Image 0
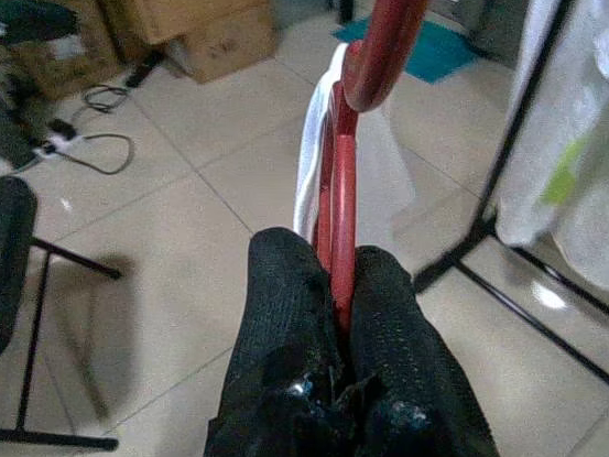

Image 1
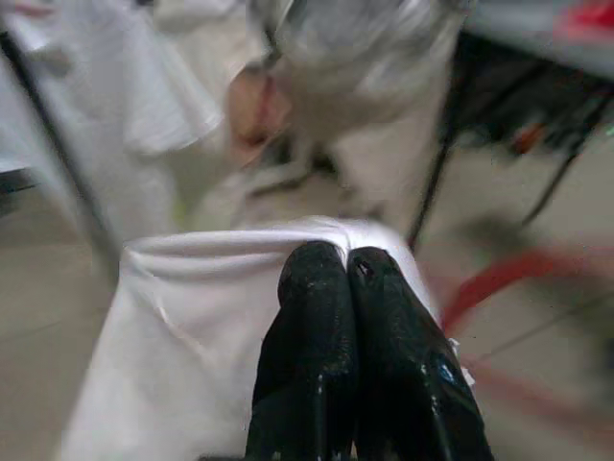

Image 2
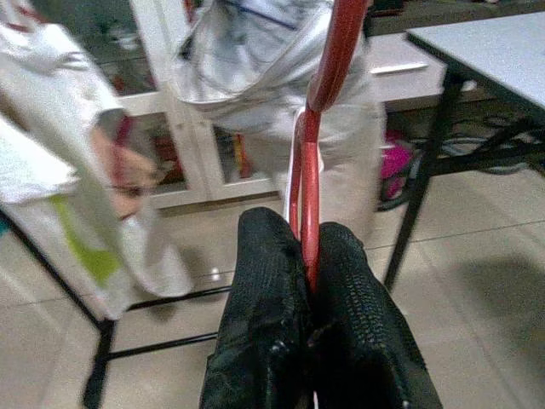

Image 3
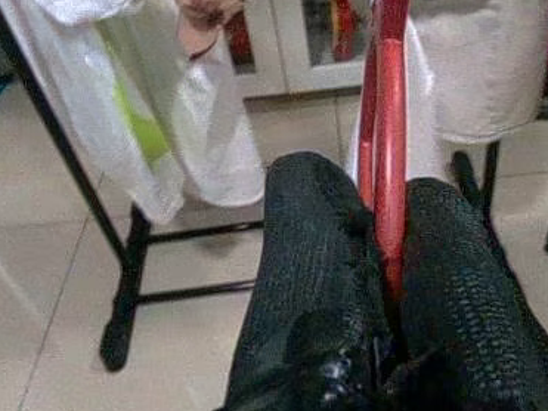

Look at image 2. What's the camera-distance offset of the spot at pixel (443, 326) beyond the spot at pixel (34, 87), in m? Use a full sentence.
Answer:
Subtracting the depth of the spot at pixel (34, 87) from that of the spot at pixel (443, 326) gives 0.416 meters.
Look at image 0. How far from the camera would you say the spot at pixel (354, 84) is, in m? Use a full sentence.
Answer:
The spot at pixel (354, 84) appears at a camera distance of 0.075 meters.
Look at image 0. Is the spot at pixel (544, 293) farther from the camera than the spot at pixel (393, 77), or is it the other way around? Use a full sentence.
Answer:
Comparing how far the spot at pixel (544, 293) and the spot at pixel (393, 77) are from the camera, the farther is the spot at pixel (544, 293).
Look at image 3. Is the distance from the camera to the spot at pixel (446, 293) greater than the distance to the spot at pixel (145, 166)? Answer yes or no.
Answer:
no
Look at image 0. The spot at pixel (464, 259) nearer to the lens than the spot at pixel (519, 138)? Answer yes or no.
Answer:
no
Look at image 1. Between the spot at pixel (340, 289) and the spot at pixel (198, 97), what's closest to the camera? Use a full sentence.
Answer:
In the depth comparison of the spot at pixel (340, 289) and the spot at pixel (198, 97), the closer one is the spot at pixel (340, 289).
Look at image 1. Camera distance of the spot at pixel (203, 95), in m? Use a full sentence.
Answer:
From where the picture was taken, the spot at pixel (203, 95) is about 0.588 meters away.
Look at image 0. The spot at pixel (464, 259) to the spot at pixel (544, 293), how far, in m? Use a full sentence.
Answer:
Going straight from the spot at pixel (464, 259) to the spot at pixel (544, 293) covers 0.179 meters.
